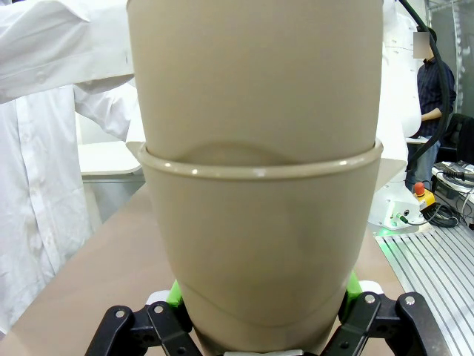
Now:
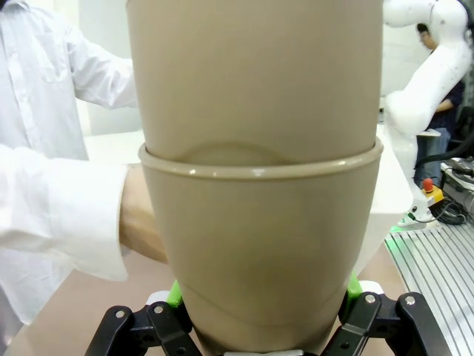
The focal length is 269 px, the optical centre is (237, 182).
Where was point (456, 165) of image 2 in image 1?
[447, 169]
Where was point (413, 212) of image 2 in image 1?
[405, 215]
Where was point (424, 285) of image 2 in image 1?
[419, 286]
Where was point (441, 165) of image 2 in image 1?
[432, 169]
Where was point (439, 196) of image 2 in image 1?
[431, 200]
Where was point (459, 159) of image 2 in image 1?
[450, 163]
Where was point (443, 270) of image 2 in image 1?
[438, 271]
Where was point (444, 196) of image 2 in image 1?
[435, 200]
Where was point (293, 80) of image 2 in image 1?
out of view
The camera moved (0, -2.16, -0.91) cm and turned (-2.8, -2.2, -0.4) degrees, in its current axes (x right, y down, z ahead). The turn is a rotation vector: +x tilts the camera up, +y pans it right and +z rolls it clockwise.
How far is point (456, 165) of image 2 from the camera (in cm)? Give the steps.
Same point in image 1: (447, 169)
Lens distortion: too large to triangulate
Depth by eye ≈ 88.1 cm
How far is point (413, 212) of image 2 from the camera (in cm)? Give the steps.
Same point in image 1: (405, 215)
Lens distortion: too large to triangulate
Depth by eye ≈ 73.4 cm
